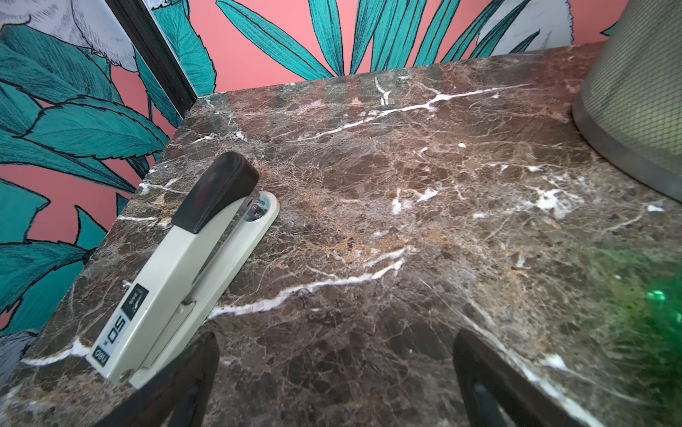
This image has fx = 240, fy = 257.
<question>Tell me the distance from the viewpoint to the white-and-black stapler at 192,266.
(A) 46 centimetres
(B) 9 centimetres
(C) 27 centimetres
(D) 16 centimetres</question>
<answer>D</answer>
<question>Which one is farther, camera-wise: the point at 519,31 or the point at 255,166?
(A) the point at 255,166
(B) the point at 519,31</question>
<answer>B</answer>
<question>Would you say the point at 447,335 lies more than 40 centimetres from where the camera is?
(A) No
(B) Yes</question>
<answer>A</answer>
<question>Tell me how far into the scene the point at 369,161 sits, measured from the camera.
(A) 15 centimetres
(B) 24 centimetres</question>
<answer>B</answer>
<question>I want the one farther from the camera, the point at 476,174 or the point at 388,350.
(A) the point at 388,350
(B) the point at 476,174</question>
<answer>B</answer>
